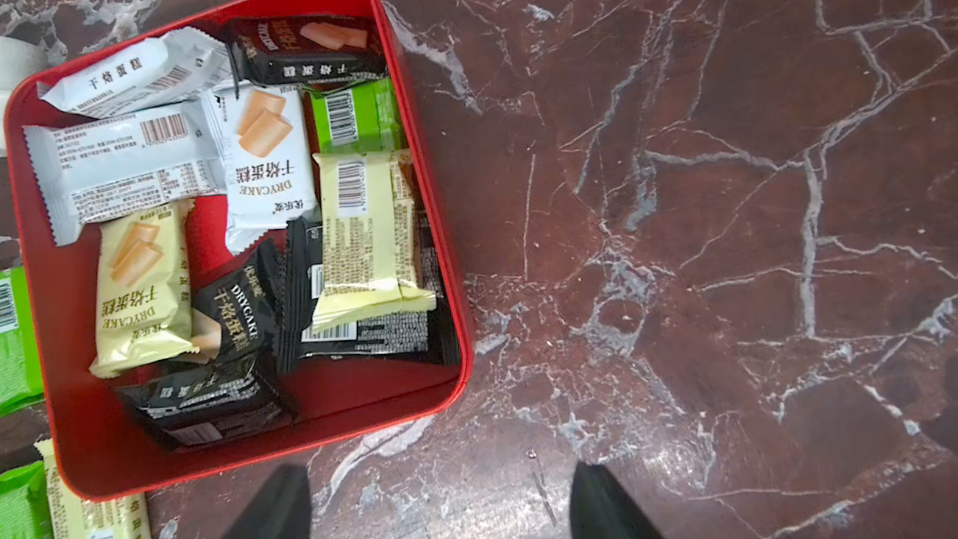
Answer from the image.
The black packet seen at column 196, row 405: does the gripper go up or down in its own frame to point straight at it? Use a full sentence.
In the end effector's frame, the vertical direction toward the black packet seen at column 196, row 405 is down.
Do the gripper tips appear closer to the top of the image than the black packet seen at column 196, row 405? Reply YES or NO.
NO.
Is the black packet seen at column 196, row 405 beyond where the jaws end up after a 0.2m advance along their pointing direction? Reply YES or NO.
NO
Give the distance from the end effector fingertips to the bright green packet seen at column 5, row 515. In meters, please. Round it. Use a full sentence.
The gap between the jaw tips and the bright green packet seen at column 5, row 515 is about 0.30m.
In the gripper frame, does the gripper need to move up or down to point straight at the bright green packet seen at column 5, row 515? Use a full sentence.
In gripper coordinates, pointing straight at the bright green packet seen at column 5, row 515 requires the gripper to move down.
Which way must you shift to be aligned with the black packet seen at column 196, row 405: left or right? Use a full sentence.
To center on the black packet seen at column 196, row 405, the arm must translate left.
